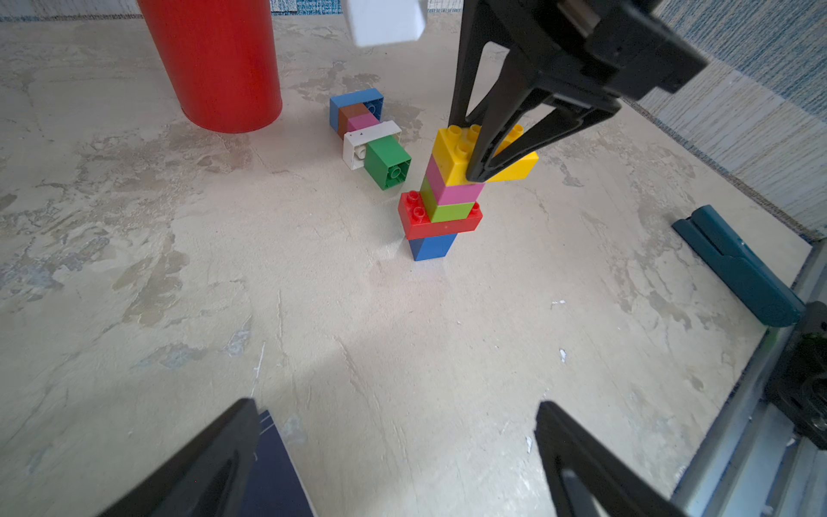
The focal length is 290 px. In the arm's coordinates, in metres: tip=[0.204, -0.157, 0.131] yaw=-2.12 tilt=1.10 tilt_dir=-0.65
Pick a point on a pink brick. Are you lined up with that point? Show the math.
Pink brick: at (458, 194)
Going straight down, the gripper lands at: (365, 442)
Offset right in the image ~ 0.046 m
Offset up in the image ~ 0.130 m
Image right, in the arm's axes = (cos(yaw), sin(yaw)) = (cos(-2.12), sin(-2.12)) = (-0.522, -0.853)
Image up, in the arm's axes = (-sin(yaw), cos(yaw)) = (0.853, -0.522)
Move = offset right * image right + offset up * image up = 0.046 * (-0.522, -0.853) + 0.130 * (0.853, -0.522) = (0.087, -0.107) m
Goal = tip + move = (0.204, -0.157) + (0.087, -0.107) = (0.291, -0.264) m
Length of the move = sqrt(0.087**2 + (-0.107)**2) = 0.138 m
Lined up (within 0.02 m)? 0.138 >= 0.02, so no
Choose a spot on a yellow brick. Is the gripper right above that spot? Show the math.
Yellow brick: at (455, 142)
Going straight down, the gripper lands at: (365, 442)
Offset right in the image ~ 0.036 m
Offset up in the image ~ 0.145 m
Image right, in the arm's axes = (cos(yaw), sin(yaw)) = (cos(-2.12), sin(-2.12)) = (-0.522, -0.853)
Image up, in the arm's axes = (-sin(yaw), cos(yaw)) = (0.853, -0.522)
Move = offset right * image right + offset up * image up = 0.036 * (-0.522, -0.853) + 0.145 * (0.853, -0.522) = (0.105, -0.106) m
Goal = tip + move = (0.204, -0.157) + (0.105, -0.106) = (0.309, -0.263) m
Length of the move = sqrt(0.105**2 + (-0.106)**2) = 0.149 m
Lined up (within 0.02 m)? 0.149 >= 0.02, so no
